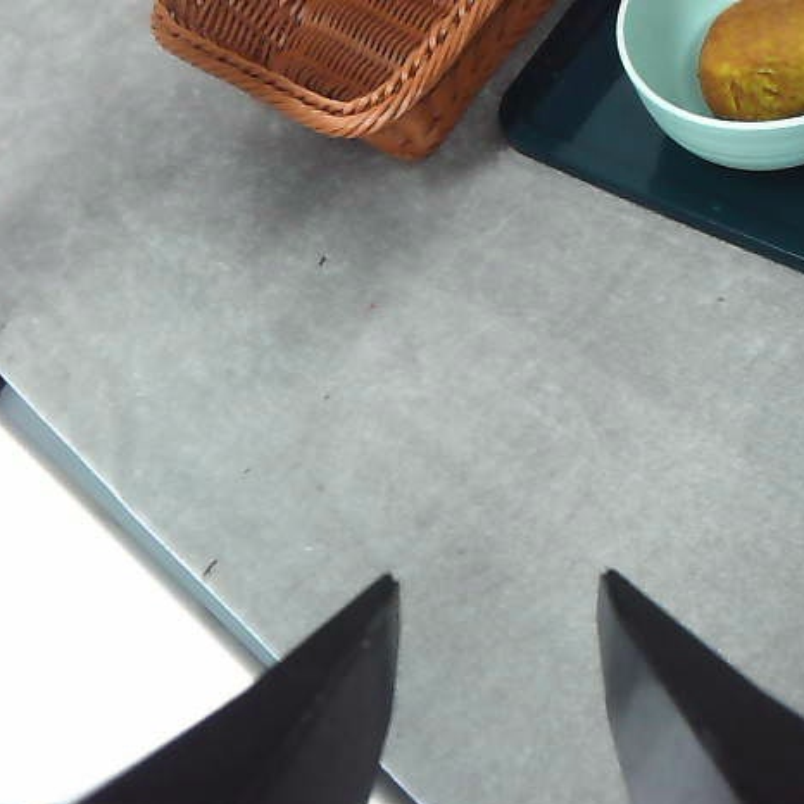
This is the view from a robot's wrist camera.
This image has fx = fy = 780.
The sideways correction needed to align the end effector with the bread roll at (x=791, y=57) is 11.3 centimetres to the right.
The sideways correction needed to align the end effector with the bowl at (x=741, y=140) is 9.2 centimetres to the right.
In the end effector frame, the vertical misalignment between the approach axis and the bread roll at (x=791, y=57) is 9.0 centimetres up.
